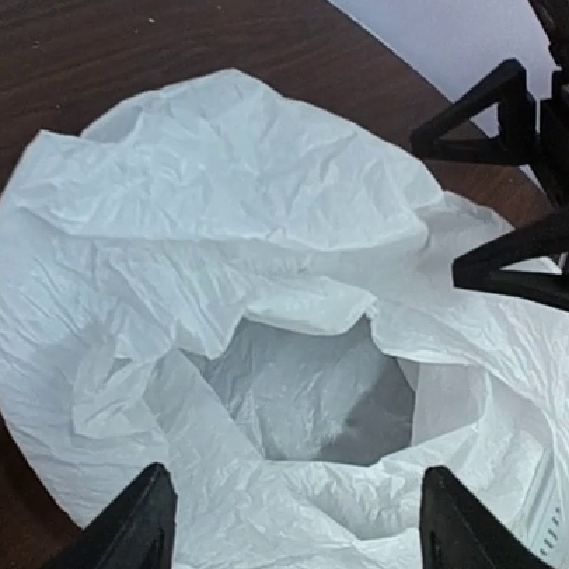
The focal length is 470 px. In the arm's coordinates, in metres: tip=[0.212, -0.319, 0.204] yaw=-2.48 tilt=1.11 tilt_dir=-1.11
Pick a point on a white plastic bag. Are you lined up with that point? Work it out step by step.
White plastic bag: at (213, 268)
Where the gripper would land if it went straight down: (201, 515)
Offset right in the picture ≈ -0.017 m (measured in the arm's xy plane; from this camera angle, the point appears right of the landing spot)
Offset up in the picture ≈ 0.074 m
Picture right, in the arm's axes = (cos(yaw), sin(yaw)) = (cos(-2.48), sin(-2.48)) = (-0.789, -0.614)
Picture up, in the arm's axes = (-sin(yaw), cos(yaw)) = (0.614, -0.789)
Move = offset right · picture right + offset up · picture up = -0.017 · (-0.789, -0.614) + 0.074 · (0.614, -0.789) = (0.059, -0.048) m
Target = tip + move = (0.212, -0.319) + (0.059, -0.048) = (0.271, -0.367) m
Length of the move = √(0.059² + (-0.048)²) = 0.076 m
Lined up (within 0.02 m)? 0.076 ≥ 0.02, so no
